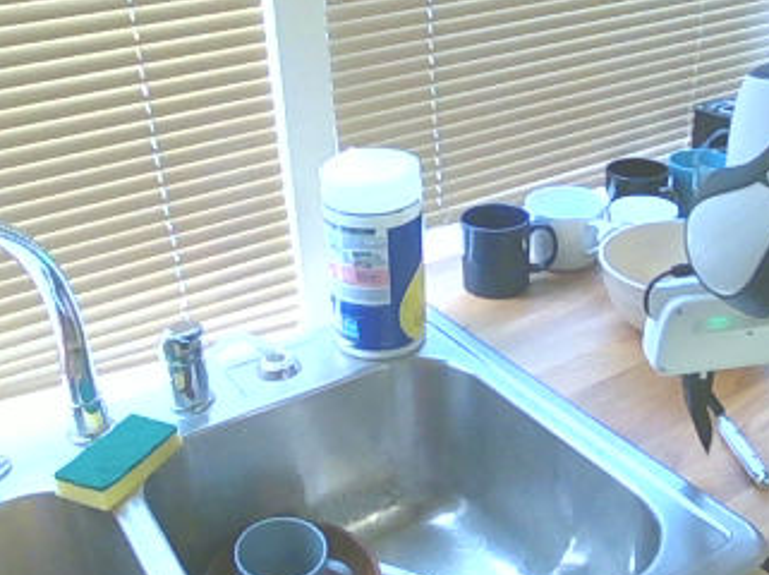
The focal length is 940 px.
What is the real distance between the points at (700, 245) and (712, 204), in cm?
2.8
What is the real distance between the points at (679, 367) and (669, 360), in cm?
1.2
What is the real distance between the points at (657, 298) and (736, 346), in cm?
7.9
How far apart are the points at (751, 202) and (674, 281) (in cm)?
18.8
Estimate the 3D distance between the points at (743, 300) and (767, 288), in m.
0.020
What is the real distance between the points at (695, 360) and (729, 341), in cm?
3.1
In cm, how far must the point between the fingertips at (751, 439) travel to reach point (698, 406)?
7.8
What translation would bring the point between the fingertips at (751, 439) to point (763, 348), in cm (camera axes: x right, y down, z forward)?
-1.5, -9.0, -6.8
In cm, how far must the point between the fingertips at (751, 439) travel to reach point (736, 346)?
12.2
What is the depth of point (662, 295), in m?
0.759
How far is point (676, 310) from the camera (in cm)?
75.0
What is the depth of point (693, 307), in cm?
74.9
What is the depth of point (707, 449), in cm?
82.7
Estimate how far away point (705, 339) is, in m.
0.764
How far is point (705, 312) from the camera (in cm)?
75.3
